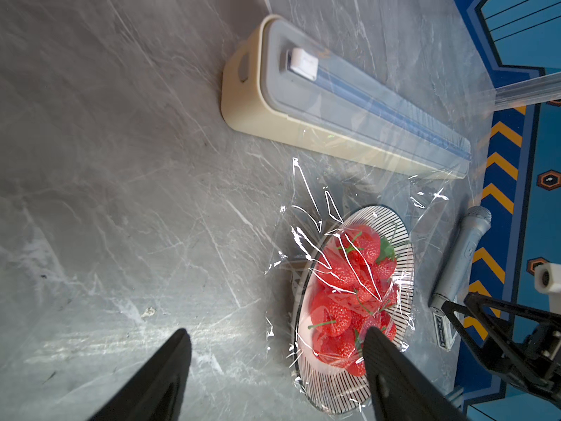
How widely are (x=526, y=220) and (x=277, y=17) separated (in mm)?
757

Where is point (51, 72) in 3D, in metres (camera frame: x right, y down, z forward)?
(-0.122, -0.069, 0.124)

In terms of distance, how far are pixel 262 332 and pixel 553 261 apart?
0.704 metres

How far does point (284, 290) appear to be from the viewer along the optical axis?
23.0 cm

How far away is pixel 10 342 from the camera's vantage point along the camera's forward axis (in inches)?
4.82

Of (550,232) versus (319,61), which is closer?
(319,61)

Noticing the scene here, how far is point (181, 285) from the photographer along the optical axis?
172 millimetres

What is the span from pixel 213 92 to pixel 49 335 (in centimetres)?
17.4

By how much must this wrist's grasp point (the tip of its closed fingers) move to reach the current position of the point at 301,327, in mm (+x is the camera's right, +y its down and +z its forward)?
(19, 49, 118)

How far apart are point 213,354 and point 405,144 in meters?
0.246

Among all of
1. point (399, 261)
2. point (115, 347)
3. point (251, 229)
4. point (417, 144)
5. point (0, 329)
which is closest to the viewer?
point (0, 329)

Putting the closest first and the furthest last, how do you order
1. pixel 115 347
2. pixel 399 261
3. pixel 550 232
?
pixel 115 347 < pixel 399 261 < pixel 550 232

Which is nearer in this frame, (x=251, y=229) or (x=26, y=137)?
(x=26, y=137)

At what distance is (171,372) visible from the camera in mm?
76

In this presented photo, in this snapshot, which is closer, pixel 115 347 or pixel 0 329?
pixel 0 329

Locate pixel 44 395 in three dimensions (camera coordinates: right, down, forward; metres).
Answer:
(-0.132, 0.097, 0.132)

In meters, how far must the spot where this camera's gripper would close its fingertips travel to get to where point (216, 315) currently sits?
0.111

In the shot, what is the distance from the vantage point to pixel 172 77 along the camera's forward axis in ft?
0.520

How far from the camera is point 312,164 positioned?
240 millimetres

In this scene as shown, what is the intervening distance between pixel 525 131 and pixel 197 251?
848 millimetres

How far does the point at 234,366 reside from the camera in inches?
8.01

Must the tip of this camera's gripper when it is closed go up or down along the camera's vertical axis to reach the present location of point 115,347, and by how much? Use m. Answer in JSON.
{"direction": "down", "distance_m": 0.033}

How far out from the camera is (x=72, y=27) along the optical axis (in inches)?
5.00

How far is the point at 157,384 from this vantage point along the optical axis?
6.7 centimetres

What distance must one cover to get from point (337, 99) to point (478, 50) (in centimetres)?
63.8

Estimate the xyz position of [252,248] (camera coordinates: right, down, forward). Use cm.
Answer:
(-2.5, 3.1, 20.6)

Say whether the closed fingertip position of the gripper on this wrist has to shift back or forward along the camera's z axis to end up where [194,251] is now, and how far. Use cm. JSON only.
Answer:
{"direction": "forward", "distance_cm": 8.0}
